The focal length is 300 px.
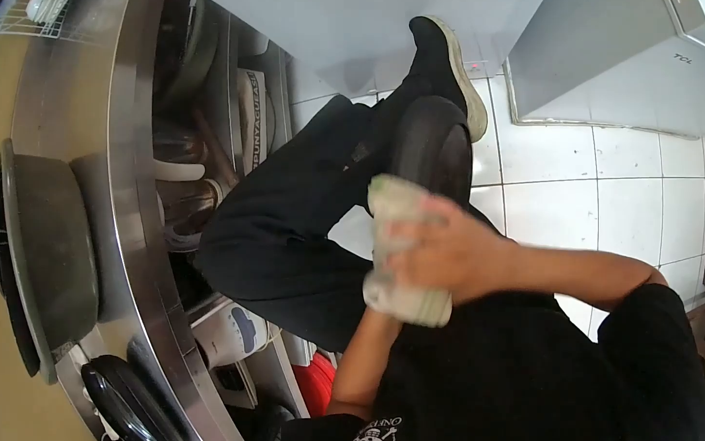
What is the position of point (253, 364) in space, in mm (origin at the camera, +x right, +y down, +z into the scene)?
(-273, 375, 694)

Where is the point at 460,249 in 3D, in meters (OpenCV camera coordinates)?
(0.112, 0.030, 0.293)

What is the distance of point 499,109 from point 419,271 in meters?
0.824

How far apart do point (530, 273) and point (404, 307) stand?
0.480 ft

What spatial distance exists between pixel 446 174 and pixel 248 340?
54.3cm

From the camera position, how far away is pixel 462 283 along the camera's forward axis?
0.294m

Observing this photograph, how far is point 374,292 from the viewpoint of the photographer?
318mm

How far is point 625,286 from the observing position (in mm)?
241

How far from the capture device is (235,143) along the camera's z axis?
0.627 m

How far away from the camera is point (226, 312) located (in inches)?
22.34

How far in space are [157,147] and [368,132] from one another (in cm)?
50.7

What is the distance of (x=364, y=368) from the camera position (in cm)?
38.2

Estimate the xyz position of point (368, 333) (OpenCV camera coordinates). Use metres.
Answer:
(0.020, 0.155, 0.389)

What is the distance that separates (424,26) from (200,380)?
723 millimetres

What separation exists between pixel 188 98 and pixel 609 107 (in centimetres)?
129.5

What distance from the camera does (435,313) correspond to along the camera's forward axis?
296mm

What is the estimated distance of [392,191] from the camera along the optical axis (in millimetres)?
328

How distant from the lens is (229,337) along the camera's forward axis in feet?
1.847
